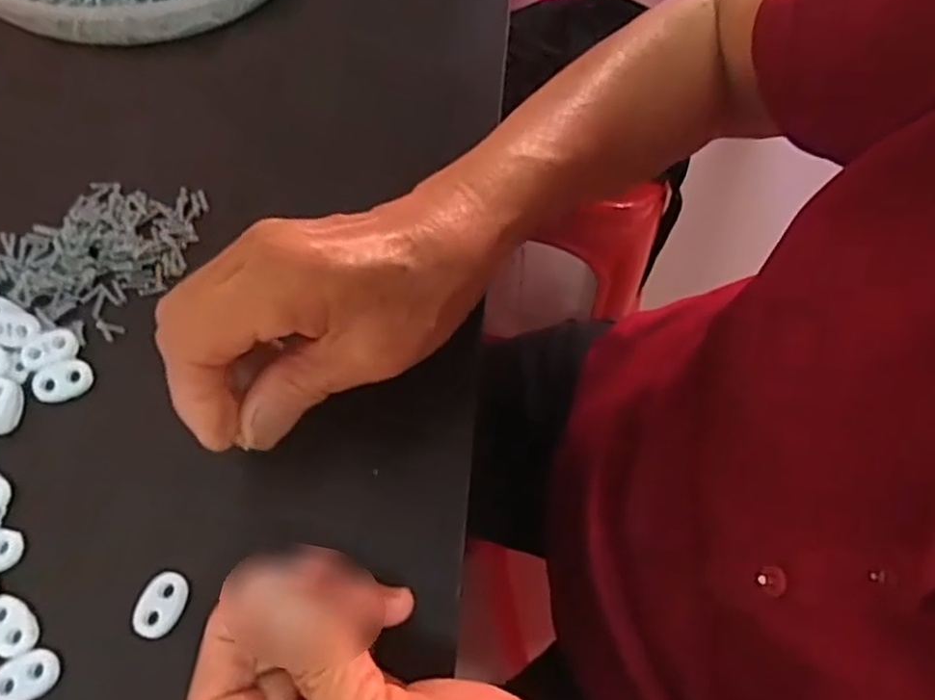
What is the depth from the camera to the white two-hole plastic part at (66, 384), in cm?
30.7
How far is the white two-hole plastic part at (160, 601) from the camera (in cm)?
27.4
